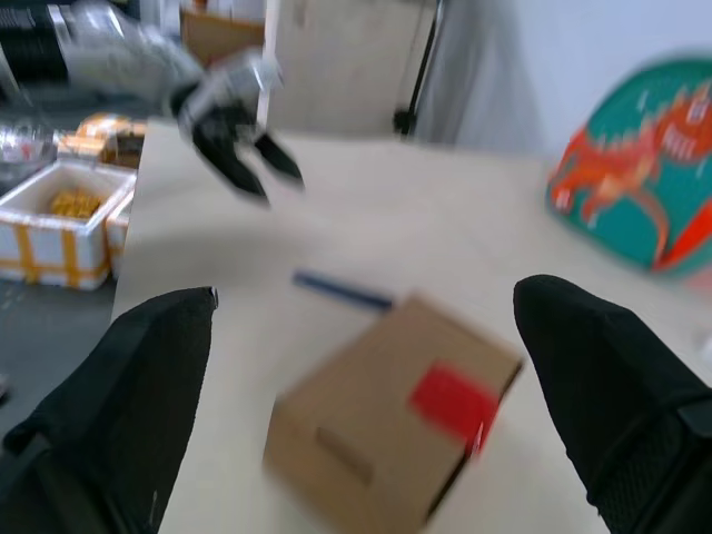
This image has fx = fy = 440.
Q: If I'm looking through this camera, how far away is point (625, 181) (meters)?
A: Depth: 0.600 meters.
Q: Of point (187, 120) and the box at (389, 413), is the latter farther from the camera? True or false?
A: false
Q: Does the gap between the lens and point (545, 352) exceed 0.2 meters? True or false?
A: false
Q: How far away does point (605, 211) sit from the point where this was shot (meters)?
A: Approximately 0.610 meters.
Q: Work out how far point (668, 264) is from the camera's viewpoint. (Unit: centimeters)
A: Its depth is about 55.7 centimeters.
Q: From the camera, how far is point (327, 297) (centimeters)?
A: 39.9 centimeters, roughly.
